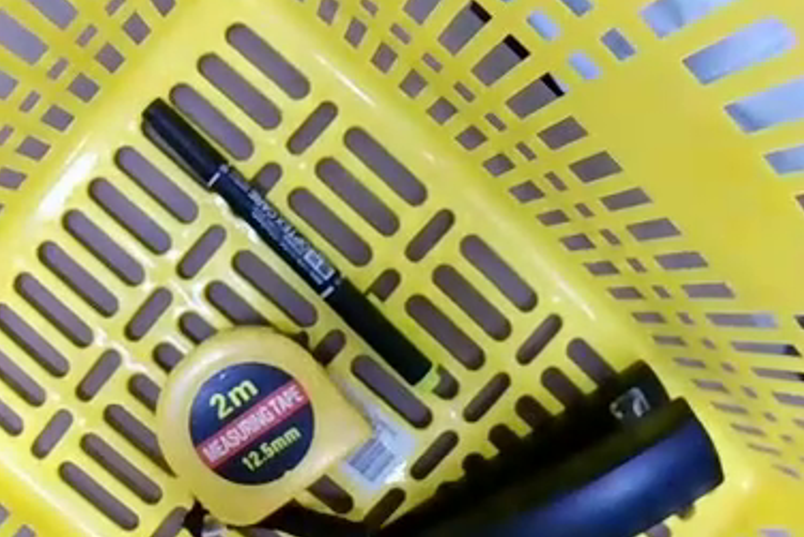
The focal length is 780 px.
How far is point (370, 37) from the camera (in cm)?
21.7
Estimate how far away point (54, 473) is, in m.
0.259
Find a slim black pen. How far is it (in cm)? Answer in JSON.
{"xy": [279, 229], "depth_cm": 24.5}
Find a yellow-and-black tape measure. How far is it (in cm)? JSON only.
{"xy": [257, 431], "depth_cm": 24.2}
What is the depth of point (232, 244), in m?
0.253
